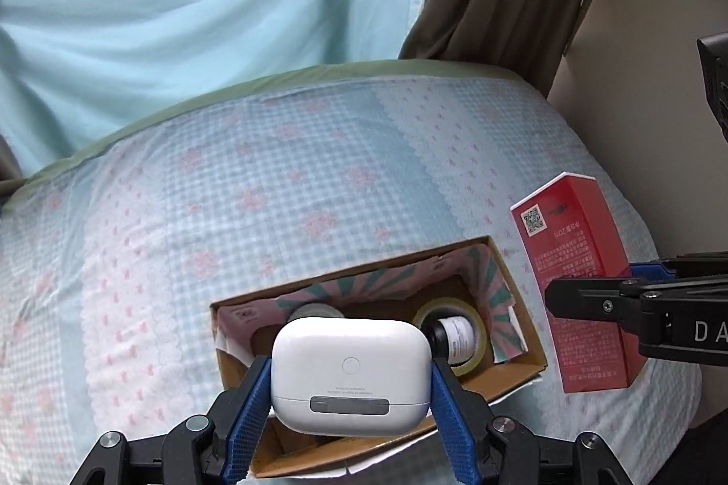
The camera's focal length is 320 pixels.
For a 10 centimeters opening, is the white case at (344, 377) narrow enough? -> Yes.
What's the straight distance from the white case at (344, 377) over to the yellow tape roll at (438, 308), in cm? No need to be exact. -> About 27 centimeters.
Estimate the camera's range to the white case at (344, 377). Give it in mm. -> About 102 millimeters.
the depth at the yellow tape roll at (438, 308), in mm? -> About 357 millimeters.
